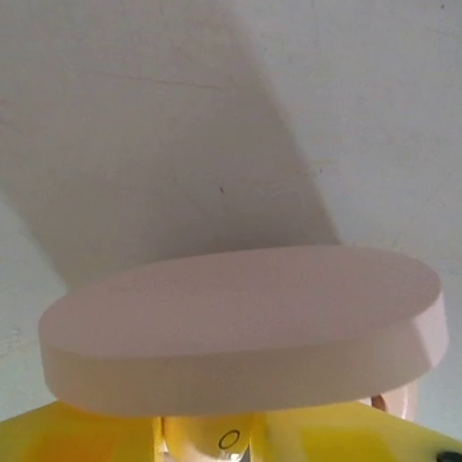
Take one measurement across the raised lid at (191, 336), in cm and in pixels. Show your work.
Actual size: about 5.4 cm
Edge pixels: (42, 352), (443, 311)
Size in the image = sqrt((443 - 42)^2 + (352 - 311)^2) = 403 px
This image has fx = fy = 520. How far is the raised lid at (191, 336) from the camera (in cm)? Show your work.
Distance from the camera = focal length * actual size / size in the image = 520 * 5.4 / 403 = 7.0 cm
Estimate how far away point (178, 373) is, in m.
0.061
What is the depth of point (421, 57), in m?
0.101
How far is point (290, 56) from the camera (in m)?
0.104
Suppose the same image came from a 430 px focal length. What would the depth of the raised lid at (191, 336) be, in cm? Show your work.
Distance from the camera = focal length * actual size / size in the image = 430 * 5.4 / 403 = 5.8 cm
